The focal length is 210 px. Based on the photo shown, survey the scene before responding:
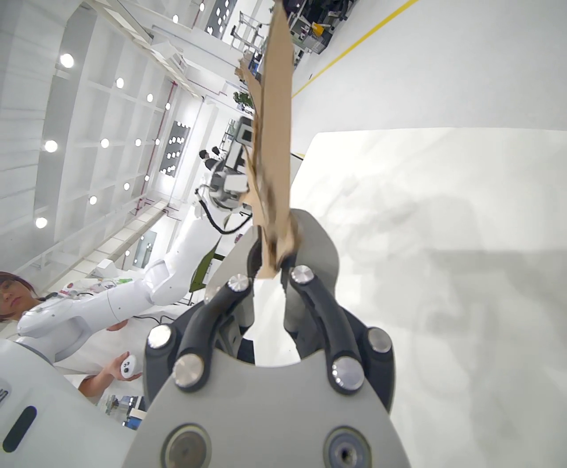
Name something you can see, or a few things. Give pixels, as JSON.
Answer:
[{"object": "cardboard", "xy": [274, 133]}]

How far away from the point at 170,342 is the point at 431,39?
1923 millimetres

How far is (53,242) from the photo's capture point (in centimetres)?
441.4

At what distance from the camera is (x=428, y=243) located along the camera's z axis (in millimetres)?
217

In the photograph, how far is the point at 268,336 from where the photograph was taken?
1.652 feet

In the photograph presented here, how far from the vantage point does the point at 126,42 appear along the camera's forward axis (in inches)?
169.38

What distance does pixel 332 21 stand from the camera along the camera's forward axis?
2.930 metres

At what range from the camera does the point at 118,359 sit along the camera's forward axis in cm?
67.3

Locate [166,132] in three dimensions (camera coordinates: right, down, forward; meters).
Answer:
(-3.421, -2.687, 6.291)

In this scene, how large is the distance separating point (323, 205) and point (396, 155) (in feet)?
0.610

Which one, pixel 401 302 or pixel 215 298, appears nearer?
pixel 215 298

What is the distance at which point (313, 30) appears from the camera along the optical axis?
9.747 feet

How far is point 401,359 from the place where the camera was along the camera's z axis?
200 millimetres

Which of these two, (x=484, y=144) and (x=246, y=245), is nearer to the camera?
(x=246, y=245)

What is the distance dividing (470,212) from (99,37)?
6311 mm

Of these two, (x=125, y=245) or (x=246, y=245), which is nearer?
(x=246, y=245)

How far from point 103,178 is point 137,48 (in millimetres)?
3286

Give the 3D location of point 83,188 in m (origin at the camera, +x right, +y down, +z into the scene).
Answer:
(-4.679, -0.763, 4.788)
